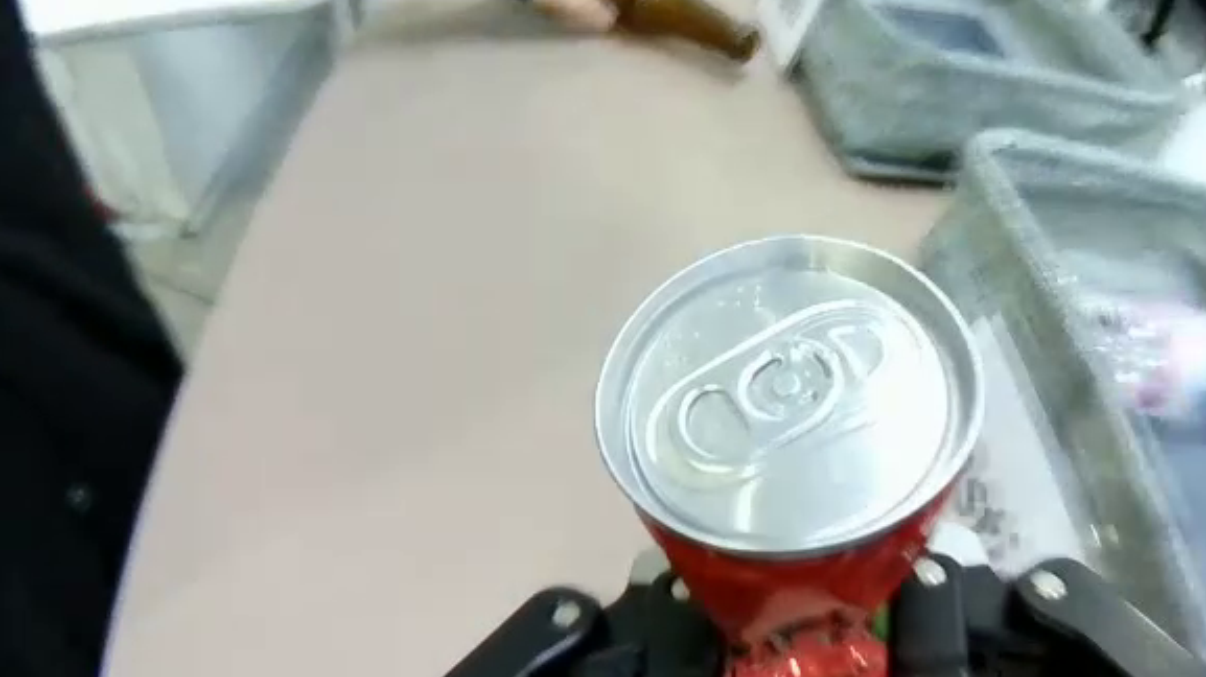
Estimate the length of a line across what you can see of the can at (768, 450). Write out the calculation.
Actual span ≈ 4.5 cm
Endpoints: (649, 528), (964, 322)
Span in pixels = √((964 - 649)² + (528 - 322)²) = 376 px
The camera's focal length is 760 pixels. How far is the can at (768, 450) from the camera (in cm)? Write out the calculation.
Depth = focal length · actual span / span in pixels = 760 · 4.5 / 376 = 9.1 cm
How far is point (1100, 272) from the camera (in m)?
0.363
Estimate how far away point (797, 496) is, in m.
0.080
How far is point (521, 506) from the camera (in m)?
0.281
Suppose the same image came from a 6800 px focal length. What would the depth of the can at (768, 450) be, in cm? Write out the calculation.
Depth = focal length · actual span / span in pixels = 6800 · 4.5 / 376 = 81.4 cm
